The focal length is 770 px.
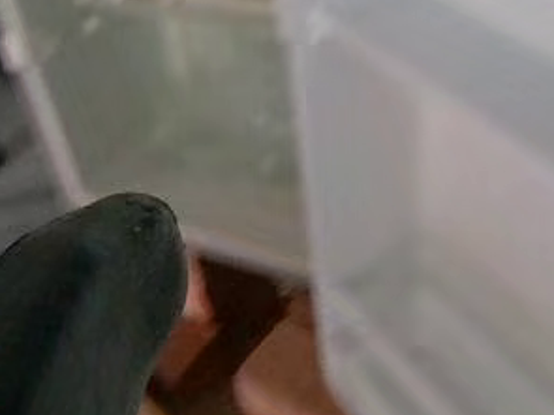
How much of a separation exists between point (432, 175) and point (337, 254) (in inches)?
3.75

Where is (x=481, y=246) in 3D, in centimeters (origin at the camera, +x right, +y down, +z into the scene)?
(13.6, 2.7, 49.6)

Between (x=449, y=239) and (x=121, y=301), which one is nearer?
(x=121, y=301)

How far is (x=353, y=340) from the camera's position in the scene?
1.883ft

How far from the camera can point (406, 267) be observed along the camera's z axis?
584 mm

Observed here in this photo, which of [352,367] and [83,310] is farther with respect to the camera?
[352,367]

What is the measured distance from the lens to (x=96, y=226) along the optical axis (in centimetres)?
8.8

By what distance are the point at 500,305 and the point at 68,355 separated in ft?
1.554

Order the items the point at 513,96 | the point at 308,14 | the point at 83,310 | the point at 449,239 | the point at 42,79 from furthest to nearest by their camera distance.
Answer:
the point at 42,79 > the point at 449,239 > the point at 308,14 > the point at 513,96 > the point at 83,310

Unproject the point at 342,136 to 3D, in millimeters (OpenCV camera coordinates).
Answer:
(42, -46, 486)

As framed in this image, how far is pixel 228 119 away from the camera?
35.16 inches

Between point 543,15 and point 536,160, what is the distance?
8.4cm

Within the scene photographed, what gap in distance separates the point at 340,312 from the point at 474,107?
0.891 feet

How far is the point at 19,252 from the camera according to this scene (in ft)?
0.270

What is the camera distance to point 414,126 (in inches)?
19.17

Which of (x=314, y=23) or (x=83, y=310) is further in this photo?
(x=314, y=23)

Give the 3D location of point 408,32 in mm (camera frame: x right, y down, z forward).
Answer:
(69, -92, 393)

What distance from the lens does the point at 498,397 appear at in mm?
523

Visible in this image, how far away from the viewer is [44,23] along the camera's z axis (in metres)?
0.815

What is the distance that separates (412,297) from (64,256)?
1.759 feet

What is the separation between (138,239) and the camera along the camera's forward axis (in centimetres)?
9.2

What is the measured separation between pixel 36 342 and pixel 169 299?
37 mm

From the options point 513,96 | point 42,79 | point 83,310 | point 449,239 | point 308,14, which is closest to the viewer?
point 83,310
